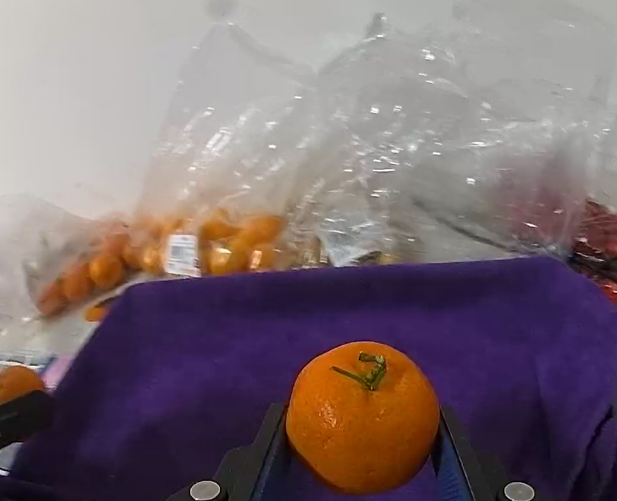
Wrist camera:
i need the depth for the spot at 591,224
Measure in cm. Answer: 25.1 centimetres
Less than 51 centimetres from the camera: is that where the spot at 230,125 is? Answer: Yes
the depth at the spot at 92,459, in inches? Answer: 8.0 inches
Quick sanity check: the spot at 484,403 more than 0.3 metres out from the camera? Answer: No
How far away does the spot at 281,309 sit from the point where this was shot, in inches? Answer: 10.8 inches
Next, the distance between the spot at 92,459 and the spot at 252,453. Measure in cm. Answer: 19.2 centimetres
